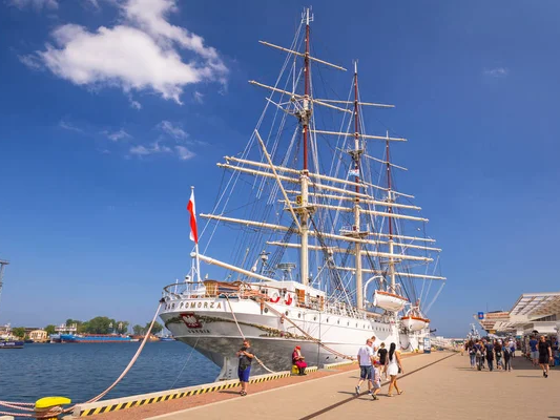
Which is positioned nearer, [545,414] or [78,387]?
[545,414]

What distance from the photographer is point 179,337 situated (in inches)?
946

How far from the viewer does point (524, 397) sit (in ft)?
43.2

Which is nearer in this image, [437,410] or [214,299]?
[437,410]

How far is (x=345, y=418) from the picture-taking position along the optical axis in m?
9.92

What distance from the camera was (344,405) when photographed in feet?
38.5

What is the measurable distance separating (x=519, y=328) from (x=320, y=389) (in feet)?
164

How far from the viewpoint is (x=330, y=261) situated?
120 ft

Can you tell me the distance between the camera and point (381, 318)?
45.1 m

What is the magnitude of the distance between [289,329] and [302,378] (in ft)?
20.0

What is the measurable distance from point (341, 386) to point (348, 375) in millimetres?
4356

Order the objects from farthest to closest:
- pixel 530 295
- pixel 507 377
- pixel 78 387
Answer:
pixel 78 387 > pixel 530 295 > pixel 507 377

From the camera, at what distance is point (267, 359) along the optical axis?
24.0 m

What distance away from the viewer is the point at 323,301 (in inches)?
1115

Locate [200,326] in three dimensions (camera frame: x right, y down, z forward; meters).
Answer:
(-3.97, 5.79, 22.26)

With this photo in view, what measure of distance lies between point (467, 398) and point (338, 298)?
22.7 metres

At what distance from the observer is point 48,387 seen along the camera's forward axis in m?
30.7

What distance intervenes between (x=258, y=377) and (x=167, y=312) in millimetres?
7615

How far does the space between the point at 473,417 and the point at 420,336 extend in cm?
6259

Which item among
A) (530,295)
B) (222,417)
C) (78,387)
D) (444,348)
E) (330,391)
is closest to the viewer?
(222,417)

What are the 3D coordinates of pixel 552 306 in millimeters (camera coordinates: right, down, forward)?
(19014, 6757, 32069)

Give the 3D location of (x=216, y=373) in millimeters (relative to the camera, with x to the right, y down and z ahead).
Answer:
(-6449, 16724, 45781)

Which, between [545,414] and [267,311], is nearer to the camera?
[545,414]
